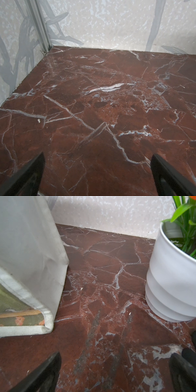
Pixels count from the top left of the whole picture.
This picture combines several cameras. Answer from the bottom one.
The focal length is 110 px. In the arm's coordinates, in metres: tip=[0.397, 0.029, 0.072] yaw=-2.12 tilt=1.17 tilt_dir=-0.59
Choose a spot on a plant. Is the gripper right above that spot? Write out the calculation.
Plant: at (190, 284)
Spot straight below the gripper: (109, 370)
Error right in the picture ~ 0.075 m
Error up in the picture ~ 0.060 m
Picture right, in the arm's axes = (cos(yaw), sin(yaw)) = (cos(-2.12), sin(-2.12)) = (-0.522, -0.853)
Picture up, in the arm's axes = (-sin(yaw), cos(yaw)) = (0.853, -0.522)
Move = error right * picture right + error up * picture up = 0.075 * (-0.522, -0.853) + 0.060 * (0.853, -0.522) = (0.012, -0.095) m
New position = tip + move = (0.397, 0.029) + (0.012, -0.095) = (0.409, -0.066) m
Length of the move = sqrt(0.012**2 + (-0.095)**2) = 0.096 m
Lined up (within 0.02 m)? 0.096 >= 0.02, so no
